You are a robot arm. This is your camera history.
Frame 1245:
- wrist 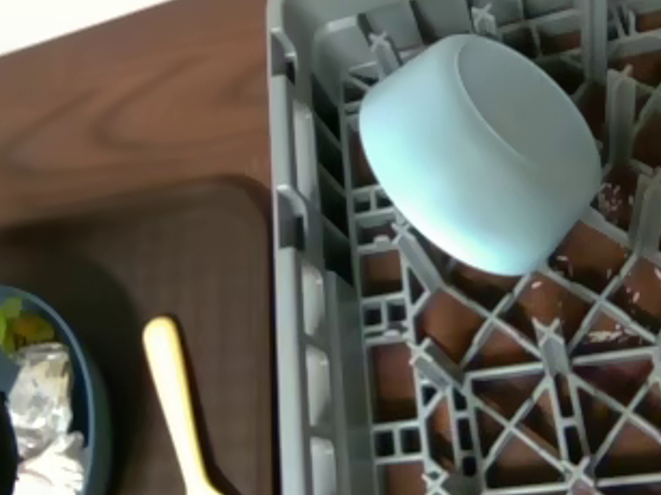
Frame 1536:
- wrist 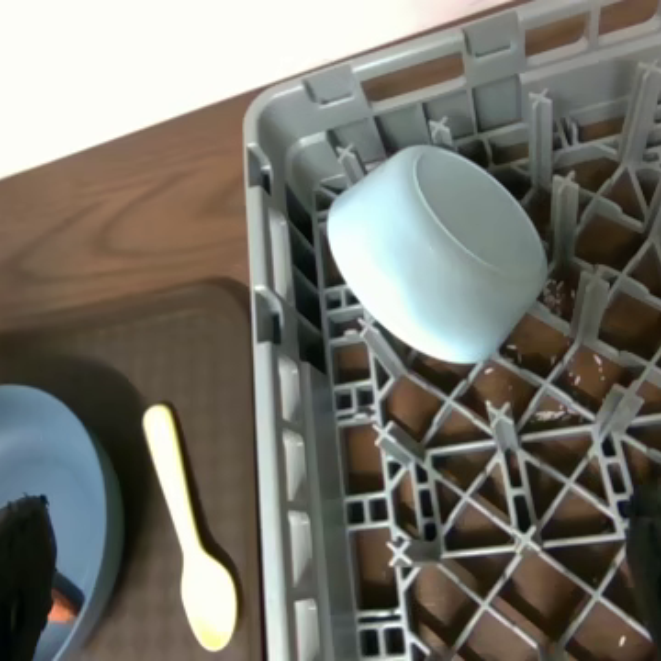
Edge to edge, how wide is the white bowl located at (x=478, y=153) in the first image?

10.4cm.

